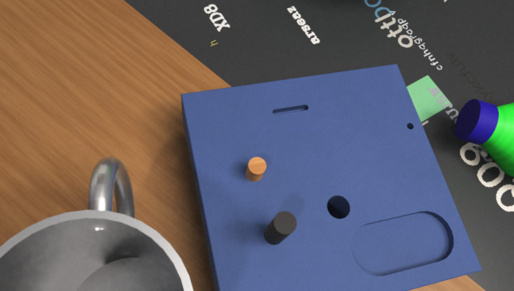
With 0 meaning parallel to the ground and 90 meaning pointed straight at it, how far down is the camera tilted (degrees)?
66
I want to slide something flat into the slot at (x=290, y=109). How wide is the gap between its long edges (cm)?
0.4
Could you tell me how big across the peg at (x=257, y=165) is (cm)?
1.0
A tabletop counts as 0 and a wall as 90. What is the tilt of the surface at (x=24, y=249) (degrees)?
90
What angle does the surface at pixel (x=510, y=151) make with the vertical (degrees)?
15
